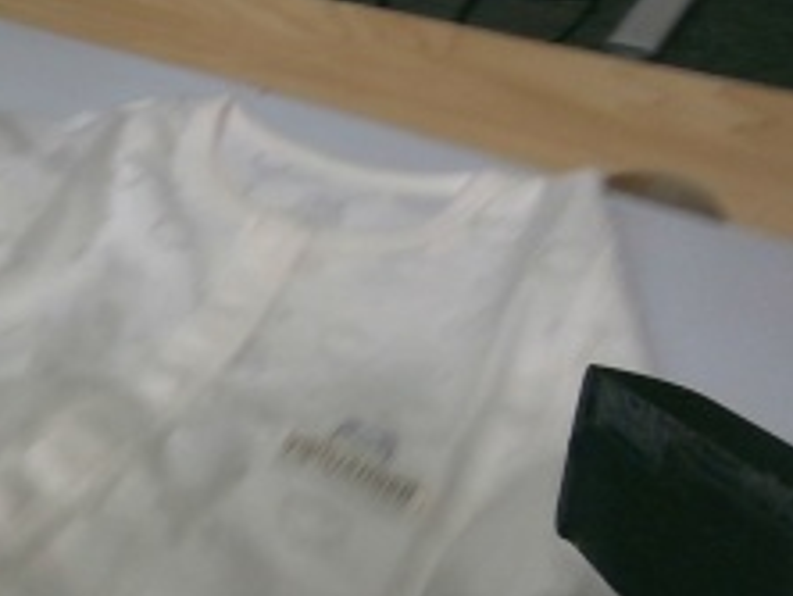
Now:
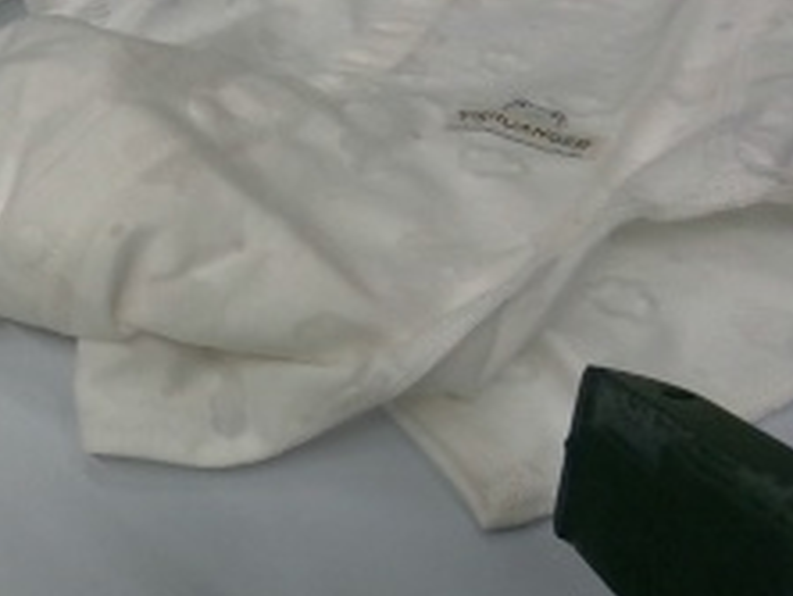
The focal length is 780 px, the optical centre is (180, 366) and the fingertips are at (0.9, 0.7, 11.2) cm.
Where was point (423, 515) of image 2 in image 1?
out of view
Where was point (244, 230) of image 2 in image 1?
out of view
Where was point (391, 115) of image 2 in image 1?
[218, 447]
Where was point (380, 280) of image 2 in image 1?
out of view
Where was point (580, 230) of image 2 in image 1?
out of view
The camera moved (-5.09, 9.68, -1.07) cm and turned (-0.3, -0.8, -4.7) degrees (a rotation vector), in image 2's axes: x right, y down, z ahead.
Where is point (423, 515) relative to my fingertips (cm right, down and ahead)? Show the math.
Same point in image 1: out of view, so can't triangulate
Estimated depth ≈ 16.9 cm
Right of the camera = (x - centre x) · depth / focal length = (423 - 180) · 16.9 / 780 = 5.3 cm
Down from the camera = (y - centre y) · depth / focal length = (515 - 366) · 16.9 / 780 = 3.2 cm
From the fingertips = (right, down, depth) - fingertips = (5.3, 3.2, 16.9) - (0.9, 0.7, 11.2) = (4.4, 2.5, 5.7) cm
Between the fingers? no
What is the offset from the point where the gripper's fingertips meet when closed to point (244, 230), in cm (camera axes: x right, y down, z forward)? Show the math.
Same point in image 1: out of view, so can't triangulate
Estimated depth ≈ 18.1 cm
Right of the camera = (x - centre x) · depth / focal length = (244 - 180) · 18.1 / 780 = 1.5 cm
Down from the camera = (y - centre y) · depth / focal length = (230 - 366) · 18.1 / 780 = -3.2 cm
From the fingertips = (right, down, depth) - fingertips = (1.5, -3.2, 18.1) - (0.9, 0.7, 11.2) = (0.6, -3.9, 6.9) cm
Between the fingers? no
